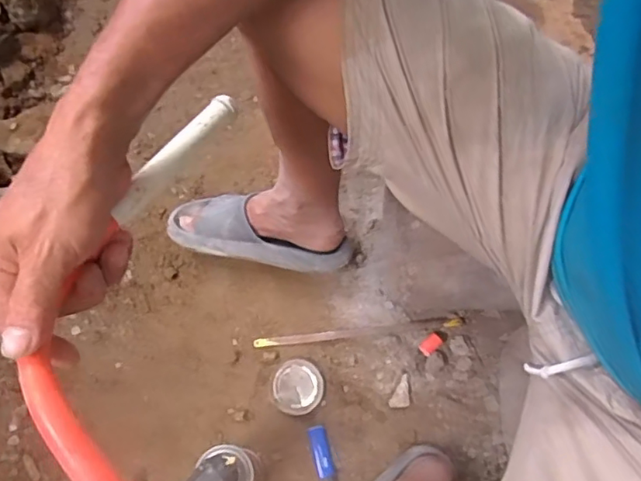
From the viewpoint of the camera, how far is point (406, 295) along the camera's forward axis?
0.70m

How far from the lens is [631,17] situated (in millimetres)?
264

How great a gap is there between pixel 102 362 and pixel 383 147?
1.921 feet

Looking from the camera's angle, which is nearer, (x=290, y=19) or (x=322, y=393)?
(x=290, y=19)

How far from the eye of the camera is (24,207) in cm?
31.5

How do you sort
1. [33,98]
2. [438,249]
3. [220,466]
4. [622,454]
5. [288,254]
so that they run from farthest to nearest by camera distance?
[33,98] > [288,254] > [438,249] > [220,466] > [622,454]

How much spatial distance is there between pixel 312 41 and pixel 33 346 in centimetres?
27.6

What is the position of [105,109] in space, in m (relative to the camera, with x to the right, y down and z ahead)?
(-0.125, -0.076, 0.325)

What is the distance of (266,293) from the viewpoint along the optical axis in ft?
2.79

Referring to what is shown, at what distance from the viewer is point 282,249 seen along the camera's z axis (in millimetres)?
782

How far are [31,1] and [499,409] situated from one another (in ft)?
3.39

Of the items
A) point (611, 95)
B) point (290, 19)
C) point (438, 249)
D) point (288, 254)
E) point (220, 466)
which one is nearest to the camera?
point (611, 95)

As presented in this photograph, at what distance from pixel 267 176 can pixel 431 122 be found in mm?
521

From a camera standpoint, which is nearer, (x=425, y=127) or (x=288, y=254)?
(x=425, y=127)

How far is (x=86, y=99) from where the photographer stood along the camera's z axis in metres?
0.32

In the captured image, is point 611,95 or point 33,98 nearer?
point 611,95

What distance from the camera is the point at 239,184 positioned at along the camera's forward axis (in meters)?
0.92

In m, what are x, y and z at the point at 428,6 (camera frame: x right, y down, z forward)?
(0.079, -0.170, 0.407)

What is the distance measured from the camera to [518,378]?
746mm

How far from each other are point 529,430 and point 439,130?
28.5 centimetres

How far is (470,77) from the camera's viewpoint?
16.89 inches

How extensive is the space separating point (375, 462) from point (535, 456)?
345 millimetres

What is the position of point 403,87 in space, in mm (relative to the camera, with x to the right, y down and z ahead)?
(63, -115, 419)
